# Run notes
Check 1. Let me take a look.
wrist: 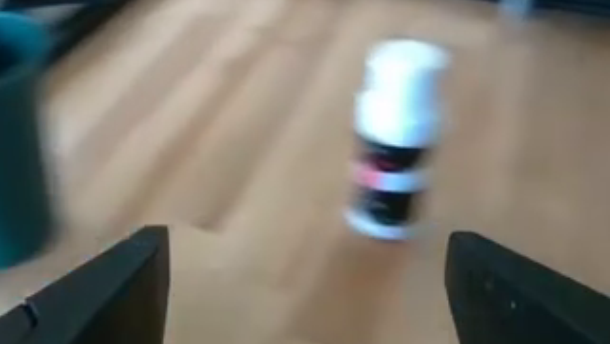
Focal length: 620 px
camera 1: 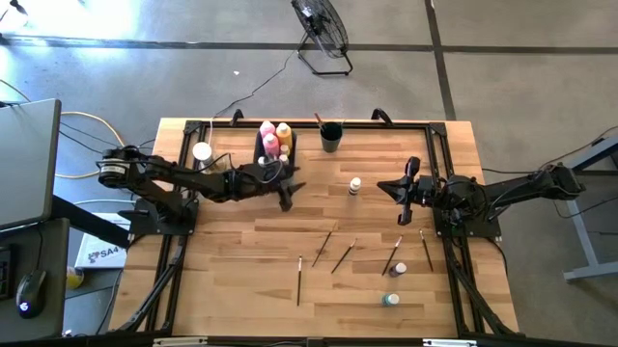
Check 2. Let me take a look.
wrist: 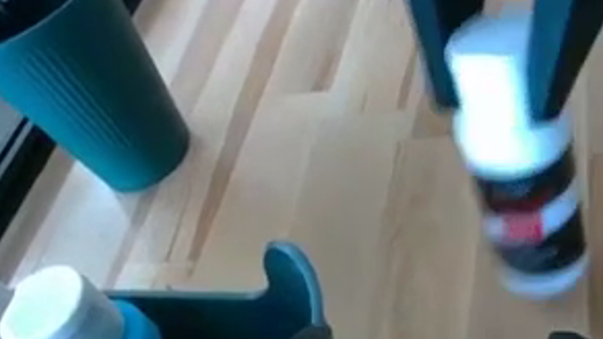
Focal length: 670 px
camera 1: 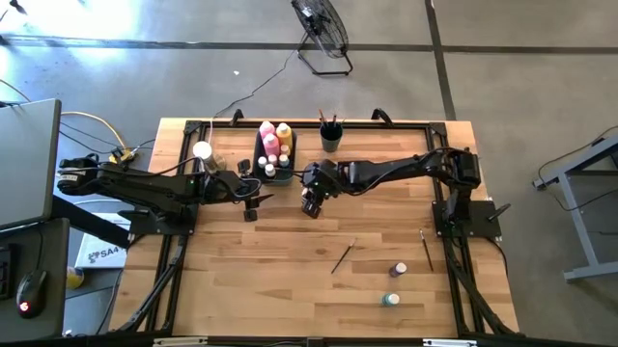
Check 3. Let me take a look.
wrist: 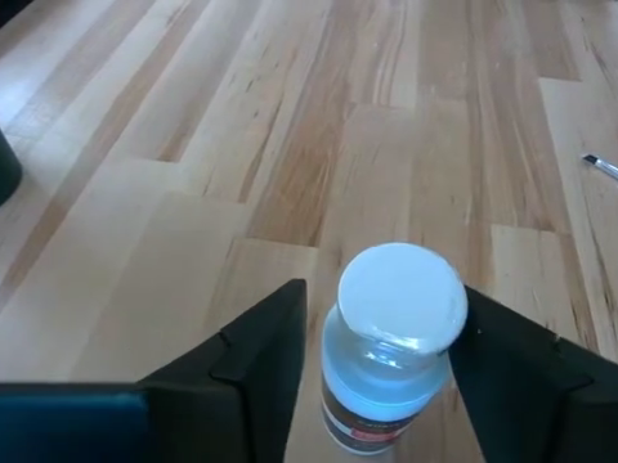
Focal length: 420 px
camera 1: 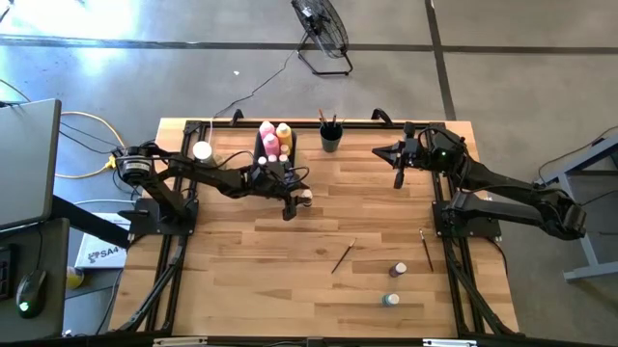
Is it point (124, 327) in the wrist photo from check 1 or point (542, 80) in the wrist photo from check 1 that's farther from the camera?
Point (542, 80) in the wrist photo from check 1.

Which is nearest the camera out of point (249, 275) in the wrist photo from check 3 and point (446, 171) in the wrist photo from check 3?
Point (249, 275) in the wrist photo from check 3, I think.

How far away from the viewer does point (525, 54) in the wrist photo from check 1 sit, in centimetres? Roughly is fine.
Roughly 47 centimetres from the viewpoint.

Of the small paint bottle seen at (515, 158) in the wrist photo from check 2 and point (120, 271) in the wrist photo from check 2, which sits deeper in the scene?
That's point (120, 271) in the wrist photo from check 2.

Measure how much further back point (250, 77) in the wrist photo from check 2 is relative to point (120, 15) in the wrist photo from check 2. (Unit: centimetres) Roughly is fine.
8 centimetres farther.

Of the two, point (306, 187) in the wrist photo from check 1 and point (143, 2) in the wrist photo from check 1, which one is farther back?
It's point (143, 2) in the wrist photo from check 1.

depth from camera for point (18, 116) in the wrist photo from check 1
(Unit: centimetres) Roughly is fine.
Roughly 25 centimetres from the viewpoint.

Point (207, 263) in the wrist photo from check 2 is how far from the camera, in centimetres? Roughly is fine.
Approximately 32 centimetres.

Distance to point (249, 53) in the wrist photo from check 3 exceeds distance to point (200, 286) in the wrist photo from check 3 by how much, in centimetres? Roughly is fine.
About 11 centimetres.

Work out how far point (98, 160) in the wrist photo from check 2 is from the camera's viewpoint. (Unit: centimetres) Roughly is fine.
Somewhere near 36 centimetres.

